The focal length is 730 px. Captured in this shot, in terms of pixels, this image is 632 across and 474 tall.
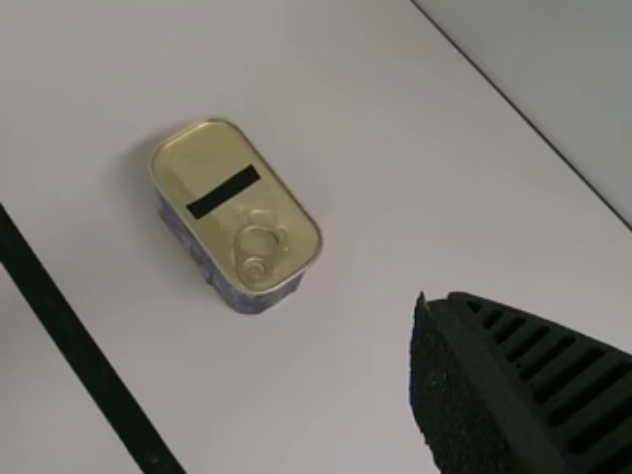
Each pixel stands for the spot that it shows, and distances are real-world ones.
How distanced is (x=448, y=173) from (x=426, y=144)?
24 mm

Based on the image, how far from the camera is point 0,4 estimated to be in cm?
46.0

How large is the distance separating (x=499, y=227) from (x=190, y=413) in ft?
0.705

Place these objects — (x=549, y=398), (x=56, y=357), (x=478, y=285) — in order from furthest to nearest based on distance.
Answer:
(x=478, y=285)
(x=56, y=357)
(x=549, y=398)

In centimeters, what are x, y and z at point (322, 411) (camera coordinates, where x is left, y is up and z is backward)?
(-0.3, -9.4, -39.2)

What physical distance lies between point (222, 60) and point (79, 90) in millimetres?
93

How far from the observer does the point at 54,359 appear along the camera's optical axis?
0.377 meters

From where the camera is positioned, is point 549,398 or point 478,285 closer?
point 549,398

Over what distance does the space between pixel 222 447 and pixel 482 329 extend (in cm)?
29.6

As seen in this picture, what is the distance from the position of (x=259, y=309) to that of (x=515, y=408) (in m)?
0.315

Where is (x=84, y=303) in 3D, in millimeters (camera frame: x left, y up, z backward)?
(128, -37, -392)

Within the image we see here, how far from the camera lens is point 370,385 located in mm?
403

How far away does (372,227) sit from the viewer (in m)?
0.441

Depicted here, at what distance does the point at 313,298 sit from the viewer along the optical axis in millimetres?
417

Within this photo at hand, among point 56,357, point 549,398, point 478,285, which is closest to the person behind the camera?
point 549,398

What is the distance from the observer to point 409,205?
45.2 centimetres

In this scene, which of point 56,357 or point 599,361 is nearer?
point 599,361

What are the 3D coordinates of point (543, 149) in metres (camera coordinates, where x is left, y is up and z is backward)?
(-0.141, 0.054, -0.484)

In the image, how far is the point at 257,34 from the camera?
0.483m

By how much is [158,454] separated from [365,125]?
0.236 m

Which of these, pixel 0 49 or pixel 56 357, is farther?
pixel 0 49

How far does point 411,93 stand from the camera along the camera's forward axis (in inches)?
19.09

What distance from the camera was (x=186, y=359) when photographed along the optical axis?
390mm
